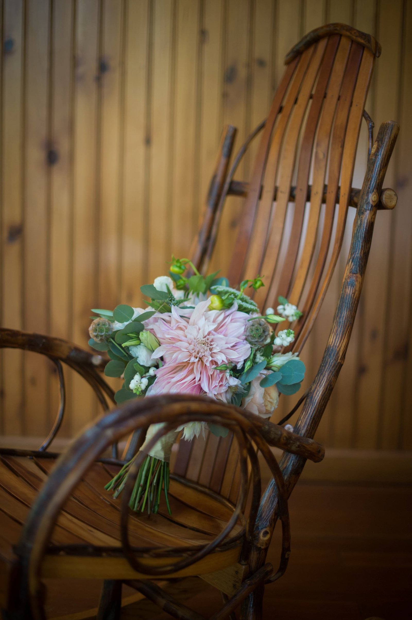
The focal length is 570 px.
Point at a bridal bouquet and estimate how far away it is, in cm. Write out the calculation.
Location: (194, 357)
Edge pixels: (107, 488), (261, 278)
Span in the image = √((261 − 107)² + (488 − 278)²) = 260 px
Real span ≈ 37.0 cm
Distance = focal length × real span / span in the image = 570 × 37.0 / 260 = 81.1 cm
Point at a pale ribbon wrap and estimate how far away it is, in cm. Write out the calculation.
Location: (161, 444)
Edge pixels: (158, 423), (162, 460)
Span in the image = √((162 − 158)² + (460 − 423)²) = 37 px
Real span ≈ 5.1 cm
Distance = focal length × real span / span in the image = 570 × 5.1 / 37 = 78.6 cm
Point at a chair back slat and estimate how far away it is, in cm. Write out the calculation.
Location: (301, 225)
Edge pixels: (216, 489), (346, 28)
Span in the image = √((346 − 216)² + (489 − 28)²) = 479 px
Real span ≈ 89.5 cm
Distance = focal length × real span / span in the image = 570 × 89.5 / 479 = 106.5 cm
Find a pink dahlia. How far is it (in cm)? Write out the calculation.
Location: (198, 349)
Edge pixels: (150, 389), (248, 315)
Span in the image = √((248 − 150)² + (389 − 315)²) = 123 px
Real span ≈ 16.8 cm
Distance = focal length × real span / span in the image = 570 × 16.8 / 123 = 77.9 cm
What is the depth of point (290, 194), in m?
1.094
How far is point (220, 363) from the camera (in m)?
0.777
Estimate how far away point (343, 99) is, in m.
1.015
